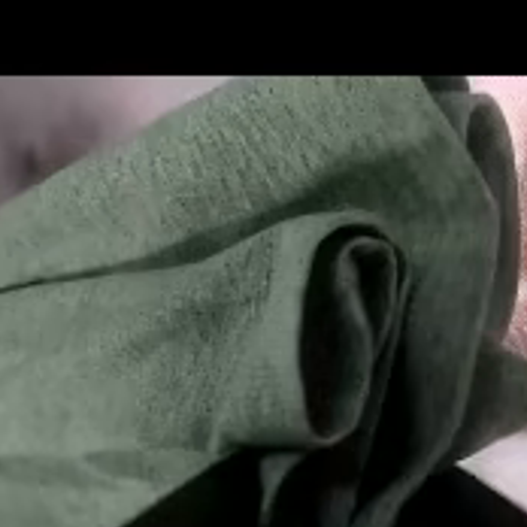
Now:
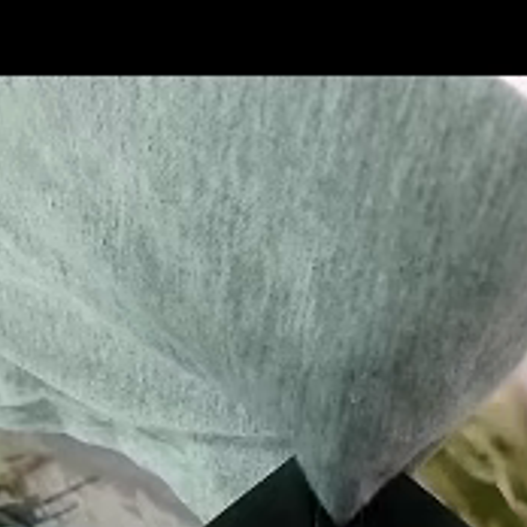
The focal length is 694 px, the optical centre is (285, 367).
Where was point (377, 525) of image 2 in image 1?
on the gripper
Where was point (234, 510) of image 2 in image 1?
on the gripper
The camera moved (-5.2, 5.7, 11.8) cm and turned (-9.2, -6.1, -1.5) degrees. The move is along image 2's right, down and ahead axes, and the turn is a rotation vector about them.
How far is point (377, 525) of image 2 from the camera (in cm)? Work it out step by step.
Same point in image 1: it moves with the camera, so can't triangulate
Depth by eye ~ 11.6 cm
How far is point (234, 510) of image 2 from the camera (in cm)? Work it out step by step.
Same point in image 1: it moves with the camera, so can't triangulate
Depth by eye ~ 12.1 cm
